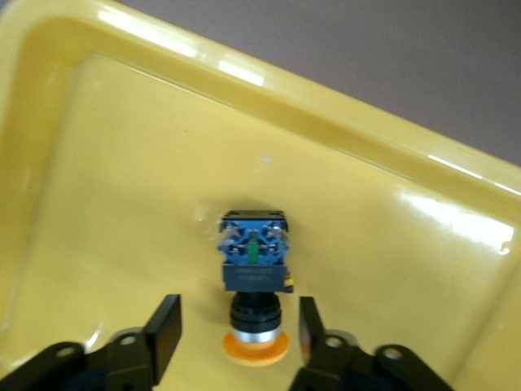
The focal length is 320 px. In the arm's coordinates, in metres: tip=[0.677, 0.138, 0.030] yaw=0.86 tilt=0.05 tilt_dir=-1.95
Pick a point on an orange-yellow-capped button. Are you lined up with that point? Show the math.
Orange-yellow-capped button: pixel (254, 276)
Where the gripper would land: (243, 304)
Error right in the picture ~ 0.006 m
Error up in the picture ~ 0.017 m
Picture right, in the arm's axes = (cos(yaw), sin(yaw)) = (cos(0.86), sin(0.86)) = (0.652, 0.758)
Picture up, in the arm's axes = (-sin(yaw), cos(yaw)) = (-0.758, 0.652)
Move = error right * picture right + error up * picture up = 0.006 * (0.652, 0.758) + 0.017 * (-0.758, 0.652) = (-0.009, 0.016) m
New position = tip + move = (0.677, 0.138) + (-0.009, 0.016) = (0.668, 0.154) m
Length of the move = sqrt((-0.009)**2 + 0.016**2) = 0.018 m
Lined up (within 0.02 m)? 0.018 < 0.02, so yes
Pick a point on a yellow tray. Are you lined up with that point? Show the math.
Yellow tray: pixel (121, 147)
Where the gripper would land: (243, 304)
Error right in the picture ~ -0.073 m
Error up in the picture ~ 0.086 m
Picture right, in the arm's axes = (cos(yaw), sin(yaw)) = (cos(0.86), sin(0.86)) = (0.652, 0.758)
Picture up, in the arm's axes = (-sin(yaw), cos(yaw)) = (-0.758, 0.652)
Move = error right * picture right + error up * picture up = -0.073 * (0.652, 0.758) + 0.086 * (-0.758, 0.652) = (-0.113, 0.001) m
New position = tip + move = (0.677, 0.138) + (-0.113, 0.001) = (0.564, 0.139) m
Length of the move = sqrt((-0.113)**2 + 0.001**2) = 0.113 m
Lined up (within 0.02 m)? 0.113 >= 0.02, so no
